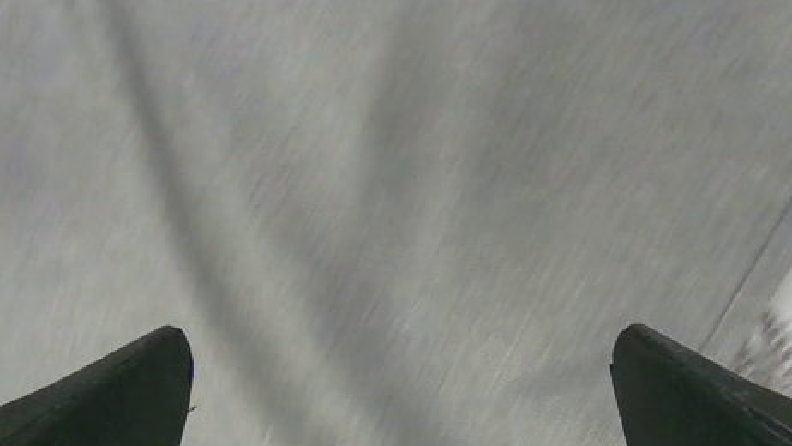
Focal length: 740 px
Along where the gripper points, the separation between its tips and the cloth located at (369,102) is 13.2 cm.
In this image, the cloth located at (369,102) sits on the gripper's left.
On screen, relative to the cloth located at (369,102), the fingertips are lower.
